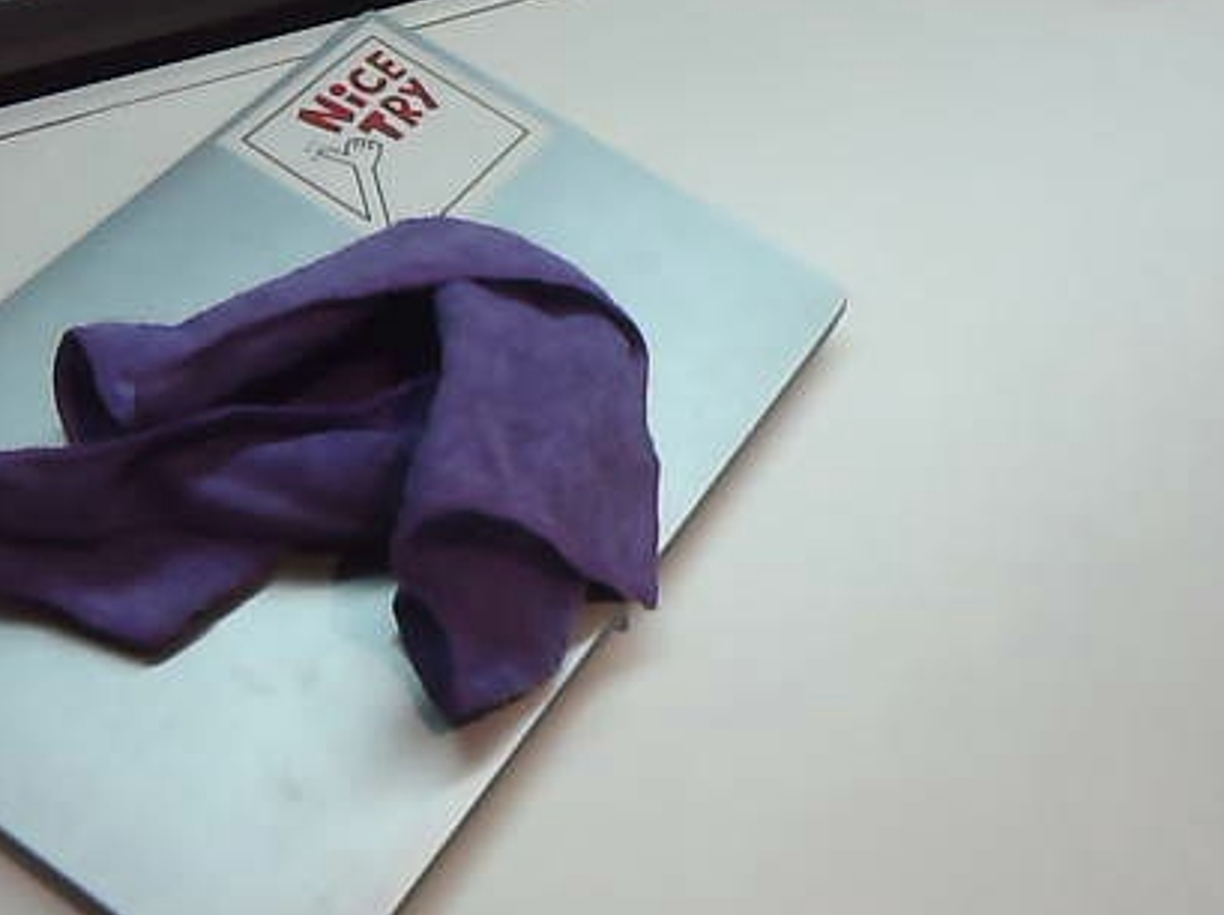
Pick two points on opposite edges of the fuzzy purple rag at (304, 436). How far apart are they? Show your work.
Actual span ≈ 18.5 cm
Edges: (54, 379), (652, 515)
Apparent span = √((652 - 54)² + (515 - 379)²) = 613 px
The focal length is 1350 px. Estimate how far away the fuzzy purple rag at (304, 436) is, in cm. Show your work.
Depth = focal length × actual span / apparent span = 1350 × 18.5 / 613 = 40.7 cm
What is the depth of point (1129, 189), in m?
0.591
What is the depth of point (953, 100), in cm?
60.3
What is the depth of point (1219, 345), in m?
0.552
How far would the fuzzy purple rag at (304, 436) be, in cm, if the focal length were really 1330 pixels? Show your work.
Depth = focal length × actual span / apparent span = 1330 × 18.5 / 613 = 40.1 cm
